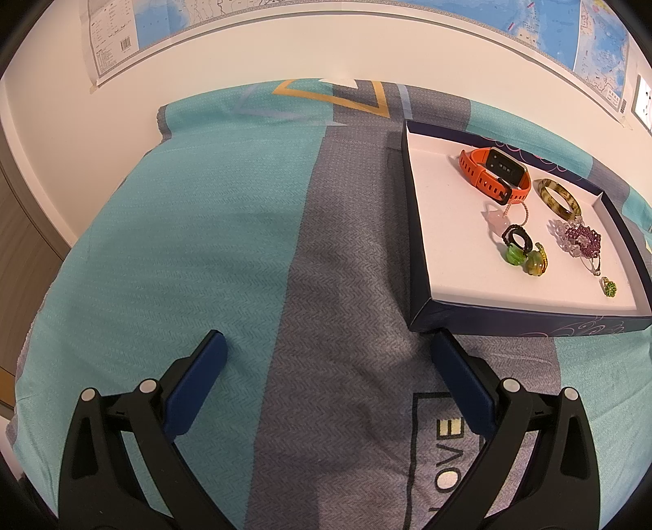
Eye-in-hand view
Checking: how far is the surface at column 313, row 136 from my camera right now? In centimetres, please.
22.8 centimetres, roughly.
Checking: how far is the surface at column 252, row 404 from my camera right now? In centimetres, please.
9.4 centimetres, roughly.
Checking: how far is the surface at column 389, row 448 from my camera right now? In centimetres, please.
8.1 centimetres, roughly.
